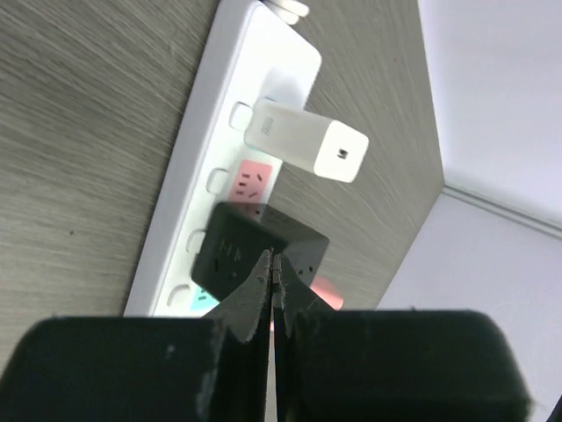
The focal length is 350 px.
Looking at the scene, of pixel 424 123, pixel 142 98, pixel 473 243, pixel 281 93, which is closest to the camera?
pixel 142 98

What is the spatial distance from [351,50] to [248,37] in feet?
0.540

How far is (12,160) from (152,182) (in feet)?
0.240

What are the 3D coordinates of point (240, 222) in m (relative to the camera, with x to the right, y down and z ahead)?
(-0.025, 0.006, 0.208)

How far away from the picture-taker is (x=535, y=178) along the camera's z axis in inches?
24.45

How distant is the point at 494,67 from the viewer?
41.9 centimetres

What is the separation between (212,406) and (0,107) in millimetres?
169

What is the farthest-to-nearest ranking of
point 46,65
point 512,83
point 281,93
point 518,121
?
point 518,121 → point 512,83 → point 281,93 → point 46,65

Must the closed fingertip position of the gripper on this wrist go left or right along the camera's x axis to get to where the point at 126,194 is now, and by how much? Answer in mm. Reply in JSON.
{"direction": "left", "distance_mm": 89}

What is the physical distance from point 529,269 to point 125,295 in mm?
883

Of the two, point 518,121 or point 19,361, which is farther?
point 518,121

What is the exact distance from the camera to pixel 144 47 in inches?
6.92

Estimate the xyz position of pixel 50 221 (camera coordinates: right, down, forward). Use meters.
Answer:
(-0.120, 0.004, 0.177)

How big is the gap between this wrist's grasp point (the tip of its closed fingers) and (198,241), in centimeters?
9.0

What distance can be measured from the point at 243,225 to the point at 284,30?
119 mm

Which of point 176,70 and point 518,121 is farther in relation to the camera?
point 518,121

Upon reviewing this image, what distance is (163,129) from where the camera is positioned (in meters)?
0.204

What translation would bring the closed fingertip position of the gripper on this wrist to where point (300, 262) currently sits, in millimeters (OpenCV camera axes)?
(15, 12, 62)

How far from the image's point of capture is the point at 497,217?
0.849m

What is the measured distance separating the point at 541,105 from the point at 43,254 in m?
0.551

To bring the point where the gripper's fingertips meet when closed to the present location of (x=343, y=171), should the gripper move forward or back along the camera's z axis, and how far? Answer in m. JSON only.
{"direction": "forward", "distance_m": 0.063}

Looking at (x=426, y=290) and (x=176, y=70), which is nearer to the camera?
(x=176, y=70)

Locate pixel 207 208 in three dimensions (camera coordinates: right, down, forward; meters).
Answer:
(-0.047, -0.003, 0.218)

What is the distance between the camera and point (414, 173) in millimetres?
634

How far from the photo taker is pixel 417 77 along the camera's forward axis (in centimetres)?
46.0

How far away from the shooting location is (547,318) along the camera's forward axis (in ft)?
2.466

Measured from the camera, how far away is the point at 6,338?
0.607 feet
